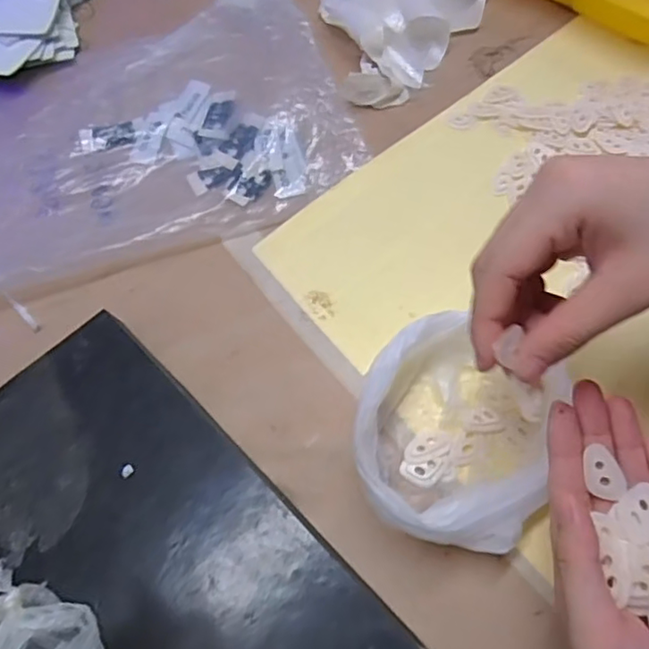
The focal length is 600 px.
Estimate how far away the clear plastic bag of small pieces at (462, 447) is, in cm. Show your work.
Edges: (465, 311), (413, 536)
Real size: about 11.8 cm
Size in the image = sqrt((465 - 413)^2 + (536 - 311)^2) = 231 px
Depth = focal length * real size / size in the image = 600 * 11.8 / 231 = 30.6 cm
